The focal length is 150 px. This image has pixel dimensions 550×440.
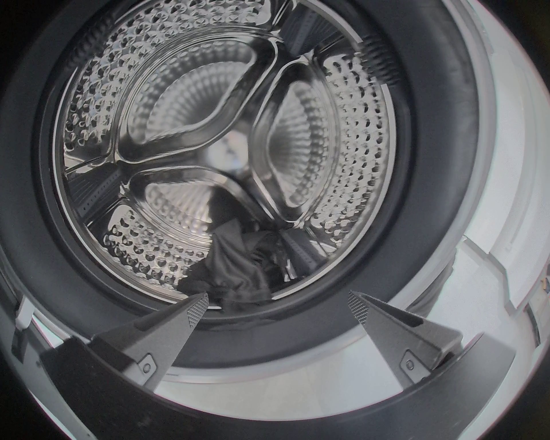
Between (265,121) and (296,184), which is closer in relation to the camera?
(265,121)

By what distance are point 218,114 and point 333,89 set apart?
23.6 cm

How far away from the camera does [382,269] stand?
0.123m

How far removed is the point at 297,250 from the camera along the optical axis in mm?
310

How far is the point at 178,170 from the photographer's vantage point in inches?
10.13

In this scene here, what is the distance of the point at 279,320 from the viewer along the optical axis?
15.8cm

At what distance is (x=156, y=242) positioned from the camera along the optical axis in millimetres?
278

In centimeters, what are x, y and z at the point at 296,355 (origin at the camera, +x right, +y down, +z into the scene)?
(2.3, 14.3, 12.1)

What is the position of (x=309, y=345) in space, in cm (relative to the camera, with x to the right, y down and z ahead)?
(3.6, 13.2, 12.4)

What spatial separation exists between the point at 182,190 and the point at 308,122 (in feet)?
1.072

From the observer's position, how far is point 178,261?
11.44 inches

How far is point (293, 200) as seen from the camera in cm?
39.1

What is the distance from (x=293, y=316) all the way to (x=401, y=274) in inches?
4.95

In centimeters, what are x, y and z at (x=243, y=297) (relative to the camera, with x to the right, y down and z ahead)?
(-4.1, 10.4, 18.2)

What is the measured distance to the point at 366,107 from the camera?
0.197 m

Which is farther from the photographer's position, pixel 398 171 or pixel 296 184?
pixel 296 184

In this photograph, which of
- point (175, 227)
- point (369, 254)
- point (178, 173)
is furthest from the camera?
point (175, 227)

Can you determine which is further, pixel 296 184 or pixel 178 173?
pixel 296 184

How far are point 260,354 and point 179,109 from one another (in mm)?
394

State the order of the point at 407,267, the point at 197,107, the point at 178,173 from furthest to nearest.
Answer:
the point at 178,173, the point at 197,107, the point at 407,267

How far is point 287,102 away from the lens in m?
0.255

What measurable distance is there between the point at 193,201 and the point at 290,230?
25.2 cm

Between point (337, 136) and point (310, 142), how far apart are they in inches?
2.62
